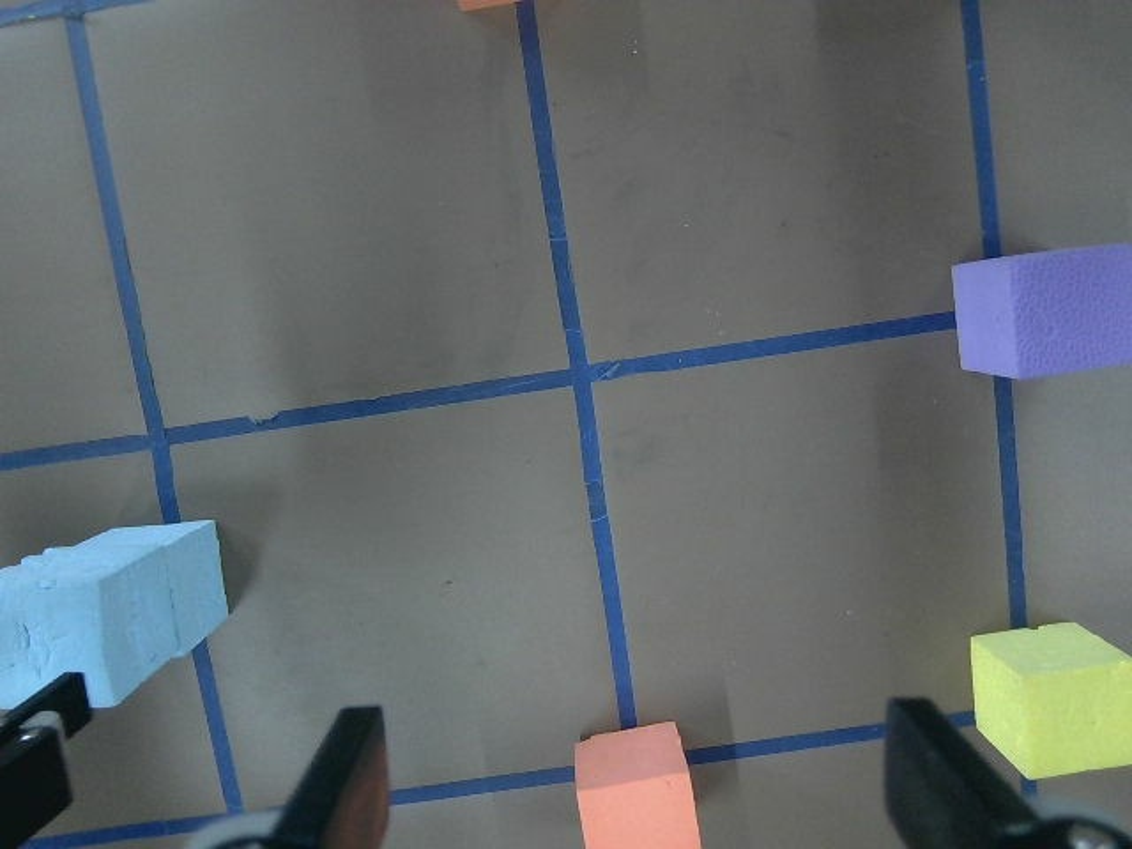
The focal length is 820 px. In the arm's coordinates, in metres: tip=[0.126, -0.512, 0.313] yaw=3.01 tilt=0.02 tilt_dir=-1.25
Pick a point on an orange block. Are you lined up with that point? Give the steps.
Orange block: pixel (630, 773)
Where the gripper would land: (598, 486)
Error right in the image ≈ 0.015 m
Error up in the image ≈ -0.151 m
Image right, in the arm's axes = (cos(yaw), sin(yaw)) = (cos(3.01), sin(3.01)) = (-0.991, 0.131)
Image up, in the arm's axes = (-sin(yaw), cos(yaw)) = (-0.131, -0.991)
Move = error right · image right + error up · image up = 0.015 · (-0.991, 0.131) + (-0.151) · (-0.131, -0.991) = (0.005, 0.152) m
New position = tip + move = (0.126, -0.512) + (0.005, 0.152) = (0.131, -0.360) m
Length of the move = √(0.005² + 0.152²) = 0.152 m
Lined up (within 0.02 m)? 0.152 ≥ 0.02, so no
